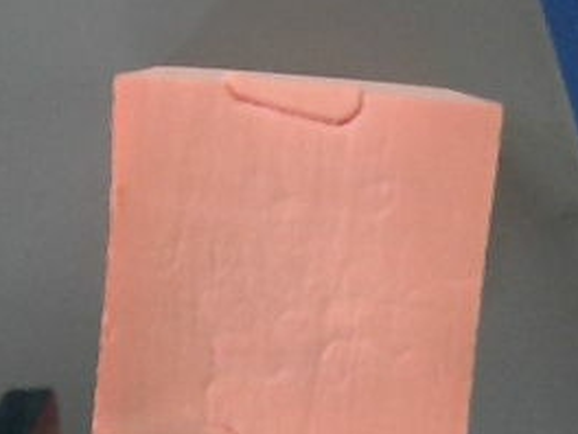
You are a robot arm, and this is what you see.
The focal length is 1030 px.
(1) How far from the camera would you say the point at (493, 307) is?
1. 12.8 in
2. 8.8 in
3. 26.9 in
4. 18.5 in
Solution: 2.
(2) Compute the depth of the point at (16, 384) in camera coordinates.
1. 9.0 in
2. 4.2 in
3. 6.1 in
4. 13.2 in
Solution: 1.
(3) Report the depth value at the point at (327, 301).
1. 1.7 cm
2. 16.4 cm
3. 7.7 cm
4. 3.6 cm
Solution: 2.
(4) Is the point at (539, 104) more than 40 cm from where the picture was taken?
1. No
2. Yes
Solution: 1.
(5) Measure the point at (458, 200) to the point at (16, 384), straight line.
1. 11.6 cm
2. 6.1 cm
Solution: 1.
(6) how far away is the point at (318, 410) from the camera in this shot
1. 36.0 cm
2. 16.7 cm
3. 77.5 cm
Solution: 2.
